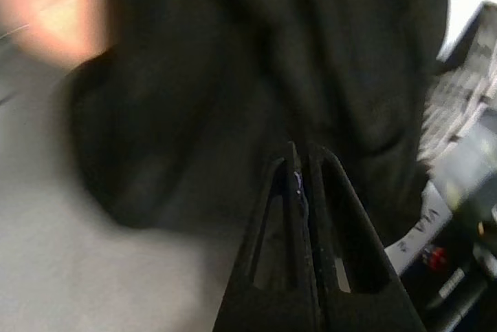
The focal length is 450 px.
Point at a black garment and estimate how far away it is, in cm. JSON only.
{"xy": [282, 27], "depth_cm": 28.7}
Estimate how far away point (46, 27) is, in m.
0.251
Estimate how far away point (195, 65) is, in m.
0.277
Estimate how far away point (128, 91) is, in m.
0.255
